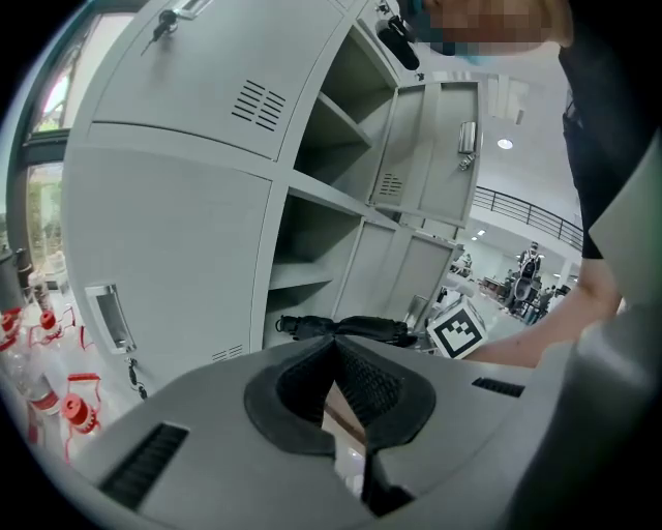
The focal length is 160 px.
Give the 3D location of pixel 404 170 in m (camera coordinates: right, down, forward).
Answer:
(0.182, -0.233, 0.329)

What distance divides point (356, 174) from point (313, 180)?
0.23m

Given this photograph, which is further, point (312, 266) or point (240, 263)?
point (312, 266)

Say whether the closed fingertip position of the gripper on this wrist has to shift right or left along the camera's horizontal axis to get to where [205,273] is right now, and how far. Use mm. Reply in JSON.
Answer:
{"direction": "left", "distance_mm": 182}

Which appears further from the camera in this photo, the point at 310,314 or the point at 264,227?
the point at 310,314

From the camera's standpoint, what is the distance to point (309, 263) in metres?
0.55

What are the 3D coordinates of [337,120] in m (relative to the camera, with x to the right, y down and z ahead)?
(0.017, -0.361, 0.307)

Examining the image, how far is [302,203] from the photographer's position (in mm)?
577

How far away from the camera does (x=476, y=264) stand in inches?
98.59

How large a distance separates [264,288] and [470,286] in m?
1.38

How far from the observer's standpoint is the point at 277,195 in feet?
0.73

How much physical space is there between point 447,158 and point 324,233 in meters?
0.40

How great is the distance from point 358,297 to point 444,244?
0.27 m

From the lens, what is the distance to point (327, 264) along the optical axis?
51.5cm

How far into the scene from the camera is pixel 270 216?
23.0 cm

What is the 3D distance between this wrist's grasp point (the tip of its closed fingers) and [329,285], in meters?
0.40

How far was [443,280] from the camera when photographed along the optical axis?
323 millimetres

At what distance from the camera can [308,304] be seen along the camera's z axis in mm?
581

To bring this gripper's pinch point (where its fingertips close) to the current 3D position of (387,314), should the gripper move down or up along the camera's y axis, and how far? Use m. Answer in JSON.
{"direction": "down", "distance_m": 0.081}

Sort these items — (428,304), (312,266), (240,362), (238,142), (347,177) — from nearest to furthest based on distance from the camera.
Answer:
1. (240,362)
2. (238,142)
3. (428,304)
4. (347,177)
5. (312,266)

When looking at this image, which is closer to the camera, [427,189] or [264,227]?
[264,227]

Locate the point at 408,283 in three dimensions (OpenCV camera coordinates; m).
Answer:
(0.195, 0.046, 0.369)

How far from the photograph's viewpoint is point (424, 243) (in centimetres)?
33.9

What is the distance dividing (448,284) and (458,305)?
3.793 ft

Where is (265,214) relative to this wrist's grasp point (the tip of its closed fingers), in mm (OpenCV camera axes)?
(-108, -130, 113)

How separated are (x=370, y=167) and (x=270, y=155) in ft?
1.00

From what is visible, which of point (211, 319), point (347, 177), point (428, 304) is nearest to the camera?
point (211, 319)
